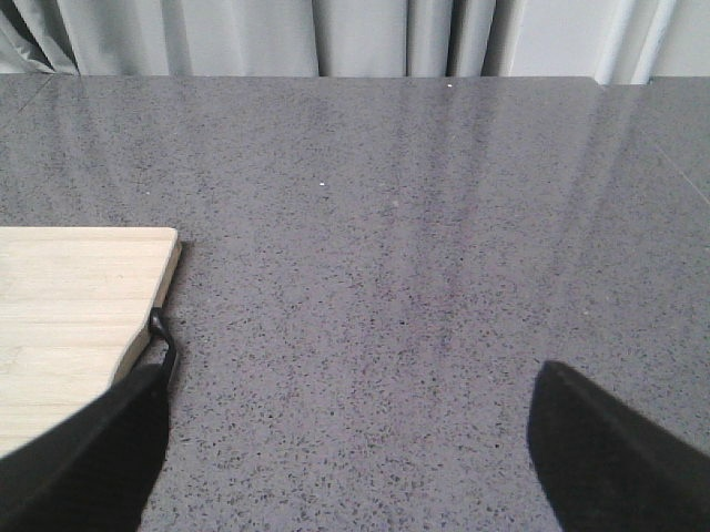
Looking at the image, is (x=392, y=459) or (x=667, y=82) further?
(x=667, y=82)

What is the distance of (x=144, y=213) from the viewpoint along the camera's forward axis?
0.46m

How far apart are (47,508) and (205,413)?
0.26m

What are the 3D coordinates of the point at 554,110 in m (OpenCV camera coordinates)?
(0.224, -0.166, 0.628)

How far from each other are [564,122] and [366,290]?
1.154 ft

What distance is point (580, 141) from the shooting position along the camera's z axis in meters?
0.57

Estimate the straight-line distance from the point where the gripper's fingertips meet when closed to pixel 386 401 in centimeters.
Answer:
21.5

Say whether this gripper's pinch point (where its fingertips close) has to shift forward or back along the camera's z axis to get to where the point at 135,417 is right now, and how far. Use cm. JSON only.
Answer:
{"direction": "back", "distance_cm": 2.2}

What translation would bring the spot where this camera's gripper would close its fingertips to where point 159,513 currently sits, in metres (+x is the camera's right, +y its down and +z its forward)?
(-0.099, 0.096, 0.153)

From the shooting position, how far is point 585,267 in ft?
1.38

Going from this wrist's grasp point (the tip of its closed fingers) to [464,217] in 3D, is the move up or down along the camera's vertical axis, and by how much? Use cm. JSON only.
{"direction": "up", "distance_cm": 6.3}

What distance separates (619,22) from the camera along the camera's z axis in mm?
652

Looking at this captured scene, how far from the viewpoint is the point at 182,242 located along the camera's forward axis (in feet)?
1.42

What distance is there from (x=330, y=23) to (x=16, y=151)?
0.37 metres

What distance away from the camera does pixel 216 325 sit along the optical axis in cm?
36.7

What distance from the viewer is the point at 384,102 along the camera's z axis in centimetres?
63.6

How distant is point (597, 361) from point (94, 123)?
53.2 centimetres

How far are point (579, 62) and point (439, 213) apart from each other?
1.212ft

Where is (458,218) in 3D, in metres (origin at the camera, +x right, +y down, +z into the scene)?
(0.085, -0.031, 0.466)

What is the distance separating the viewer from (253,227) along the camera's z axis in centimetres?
45.0

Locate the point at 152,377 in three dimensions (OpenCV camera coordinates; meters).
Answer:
(-0.040, 0.024, 0.105)

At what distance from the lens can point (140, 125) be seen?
1.899ft

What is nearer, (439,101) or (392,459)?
(392,459)

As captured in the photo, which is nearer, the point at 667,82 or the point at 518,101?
the point at 518,101

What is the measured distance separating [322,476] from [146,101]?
496 mm

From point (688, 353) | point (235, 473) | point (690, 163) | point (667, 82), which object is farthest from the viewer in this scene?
point (667, 82)

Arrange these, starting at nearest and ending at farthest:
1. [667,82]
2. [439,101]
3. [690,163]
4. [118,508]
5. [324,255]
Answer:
[118,508] < [324,255] < [690,163] < [439,101] < [667,82]
